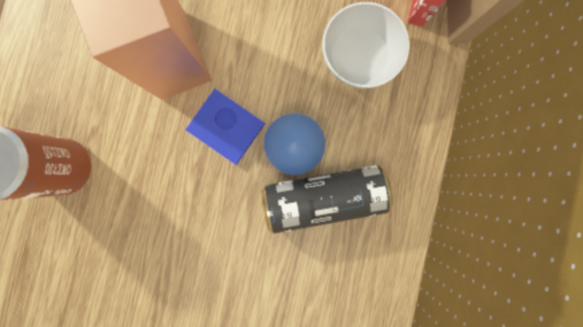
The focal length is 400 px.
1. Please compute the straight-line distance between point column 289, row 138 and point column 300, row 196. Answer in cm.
6
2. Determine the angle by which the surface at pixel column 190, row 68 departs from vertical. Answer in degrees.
0
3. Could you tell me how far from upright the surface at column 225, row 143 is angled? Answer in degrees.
90
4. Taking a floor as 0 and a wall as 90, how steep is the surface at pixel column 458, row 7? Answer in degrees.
90
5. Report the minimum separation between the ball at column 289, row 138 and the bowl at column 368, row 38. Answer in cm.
5
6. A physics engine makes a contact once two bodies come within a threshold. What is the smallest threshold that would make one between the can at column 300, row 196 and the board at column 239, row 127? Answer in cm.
4
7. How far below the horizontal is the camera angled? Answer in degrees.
88
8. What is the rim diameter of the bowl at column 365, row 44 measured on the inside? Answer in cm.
9
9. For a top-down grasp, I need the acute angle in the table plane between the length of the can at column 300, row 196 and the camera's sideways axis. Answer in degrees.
10
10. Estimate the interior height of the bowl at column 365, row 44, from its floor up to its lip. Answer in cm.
4
